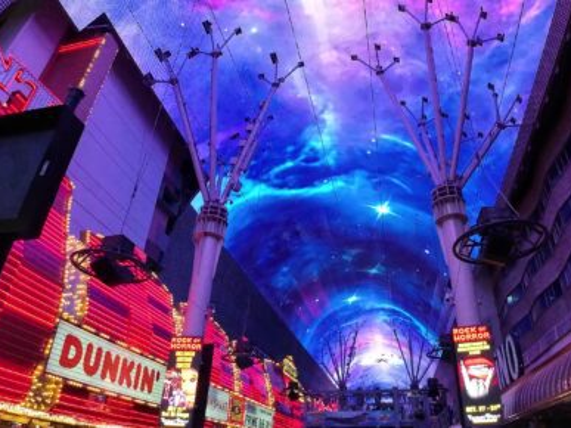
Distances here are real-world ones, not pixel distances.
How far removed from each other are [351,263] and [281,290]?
7.45m

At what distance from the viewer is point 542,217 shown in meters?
23.5

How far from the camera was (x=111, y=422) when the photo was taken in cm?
1411

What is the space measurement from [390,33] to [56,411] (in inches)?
910

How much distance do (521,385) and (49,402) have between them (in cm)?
1235

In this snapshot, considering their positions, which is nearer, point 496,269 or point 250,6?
point 250,6

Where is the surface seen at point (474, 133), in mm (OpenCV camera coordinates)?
(10541, -4484, 28677)

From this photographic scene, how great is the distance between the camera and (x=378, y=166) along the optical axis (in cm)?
3565

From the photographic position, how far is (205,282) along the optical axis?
72.8 feet

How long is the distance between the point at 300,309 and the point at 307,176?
21809mm

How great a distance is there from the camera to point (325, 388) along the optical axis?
2777 inches

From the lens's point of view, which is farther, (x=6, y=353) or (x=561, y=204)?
(x=561, y=204)

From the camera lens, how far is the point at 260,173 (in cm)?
3525

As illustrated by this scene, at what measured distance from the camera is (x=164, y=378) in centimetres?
1691

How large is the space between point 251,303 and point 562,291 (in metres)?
23.5

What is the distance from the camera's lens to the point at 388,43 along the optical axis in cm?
2789

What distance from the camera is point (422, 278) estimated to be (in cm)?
4783

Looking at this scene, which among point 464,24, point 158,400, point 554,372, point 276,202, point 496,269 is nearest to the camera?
point 554,372

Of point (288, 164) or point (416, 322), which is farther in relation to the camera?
point (416, 322)

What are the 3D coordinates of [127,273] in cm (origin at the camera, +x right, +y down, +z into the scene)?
(-412, 157, 1423)

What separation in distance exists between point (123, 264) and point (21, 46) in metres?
8.46

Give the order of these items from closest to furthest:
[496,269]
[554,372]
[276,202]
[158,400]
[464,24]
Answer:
[554,372]
[158,400]
[464,24]
[496,269]
[276,202]

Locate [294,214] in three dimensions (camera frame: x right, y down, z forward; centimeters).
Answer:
(75, 5, 4090)
